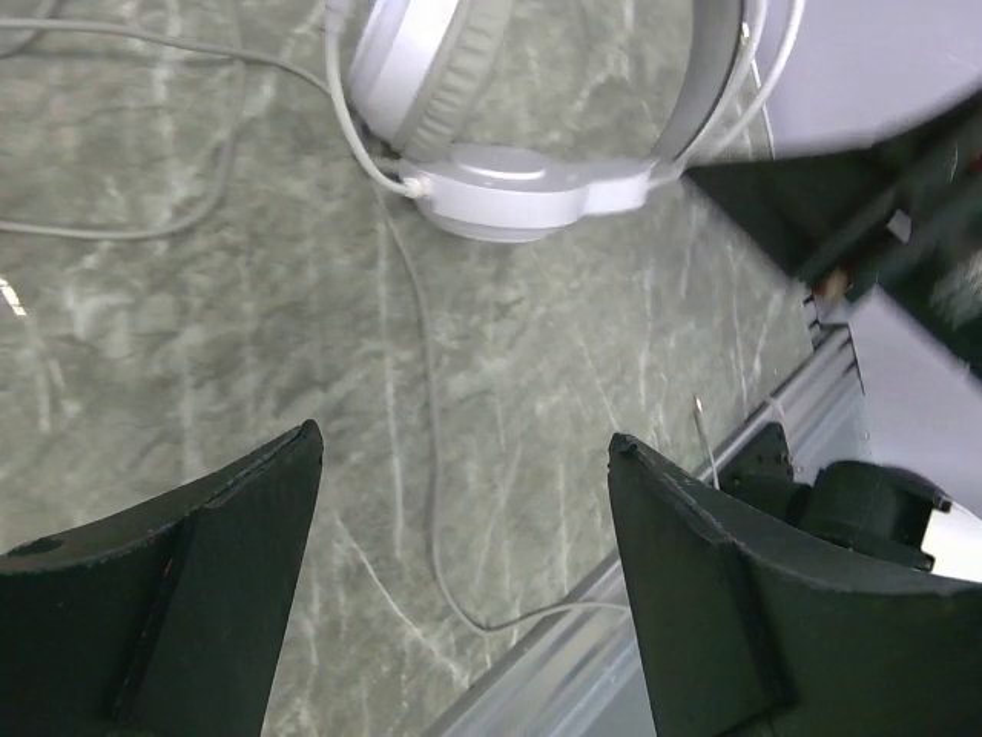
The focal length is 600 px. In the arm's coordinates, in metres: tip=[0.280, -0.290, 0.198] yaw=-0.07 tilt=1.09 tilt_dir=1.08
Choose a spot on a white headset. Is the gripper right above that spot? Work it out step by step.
White headset: pixel (427, 52)
Going straight down, the gripper lands at: (251, 424)
Error right in the image ≈ 0.041 m
Error up in the image ≈ 0.159 m
Image right, in the arm's axes = (cos(yaw), sin(yaw)) = (cos(-0.07), sin(-0.07)) = (0.998, -0.070)
Image up, in the arm's axes = (-sin(yaw), cos(yaw)) = (0.070, 0.998)
Move = error right × image right + error up × image up = 0.041 × (0.998, -0.070) + 0.159 × (0.070, 0.998) = (0.052, 0.156) m
Target = tip + move = (0.280, -0.290) + (0.052, 0.156) = (0.332, -0.134) m
Length of the move = √(0.052² + 0.156²) = 0.164 m
Lined up (within 0.02 m)? 0.164 ≥ 0.02, so no
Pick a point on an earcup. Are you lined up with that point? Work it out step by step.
Earcup: pixel (465, 60)
Going straight down, the gripper lands at: (251, 424)
Error right in the image ≈ 0.057 m
Error up in the image ≈ 0.159 m
Image right, in the arm's axes = (cos(yaw), sin(yaw)) = (cos(-0.07), sin(-0.07)) = (0.998, -0.070)
Image up, in the arm's axes = (-sin(yaw), cos(yaw)) = (0.070, 0.998)
Move = error right × image right + error up × image up = 0.057 × (0.998, -0.070) + 0.159 × (0.070, 0.998) = (0.068, 0.155) m
Target = tip + move = (0.280, -0.290) + (0.068, 0.155) = (0.348, -0.135) m
Length of the move = √(0.068² + 0.155²) = 0.169 m
Lined up (within 0.02 m)? 0.169 ≥ 0.02, so no
